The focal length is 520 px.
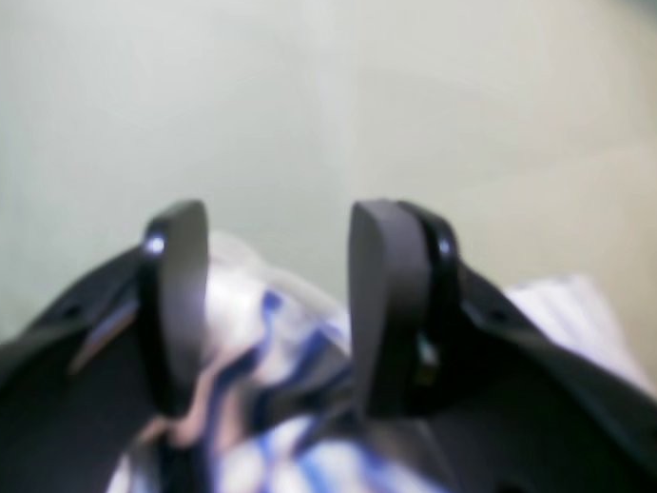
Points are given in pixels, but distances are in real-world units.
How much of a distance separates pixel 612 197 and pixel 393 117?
0.506 feet

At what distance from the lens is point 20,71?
0.857 ft

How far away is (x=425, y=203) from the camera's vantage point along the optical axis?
0.300m

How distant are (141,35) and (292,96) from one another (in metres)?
0.096

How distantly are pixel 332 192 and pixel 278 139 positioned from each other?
0.044 metres

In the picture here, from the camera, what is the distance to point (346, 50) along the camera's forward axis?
0.350 meters

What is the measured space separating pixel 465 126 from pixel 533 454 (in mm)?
300

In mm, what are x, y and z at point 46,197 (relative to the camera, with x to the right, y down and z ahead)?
(-131, -23, 230)

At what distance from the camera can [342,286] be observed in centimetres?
25.5

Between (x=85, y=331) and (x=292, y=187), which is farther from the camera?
(x=292, y=187)

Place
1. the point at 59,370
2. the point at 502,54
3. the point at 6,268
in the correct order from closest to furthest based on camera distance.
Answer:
the point at 59,370 → the point at 6,268 → the point at 502,54

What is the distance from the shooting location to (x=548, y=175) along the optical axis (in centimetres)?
34.6

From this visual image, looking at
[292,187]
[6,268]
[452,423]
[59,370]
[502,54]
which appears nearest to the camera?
[59,370]

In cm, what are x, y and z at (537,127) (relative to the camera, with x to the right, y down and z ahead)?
(14.1, -8.1, 36.9)

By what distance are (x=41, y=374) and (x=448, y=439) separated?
0.221 ft

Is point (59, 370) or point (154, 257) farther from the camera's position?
point (154, 257)

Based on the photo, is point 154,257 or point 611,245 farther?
point 611,245

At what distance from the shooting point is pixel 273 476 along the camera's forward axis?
18.8cm

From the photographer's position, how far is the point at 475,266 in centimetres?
28.8

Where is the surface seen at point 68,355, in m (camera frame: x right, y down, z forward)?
(-0.038, 0.016, 0.073)

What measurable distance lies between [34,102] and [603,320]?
32.4cm

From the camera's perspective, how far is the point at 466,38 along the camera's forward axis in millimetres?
399

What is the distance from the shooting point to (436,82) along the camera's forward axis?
1.186 feet
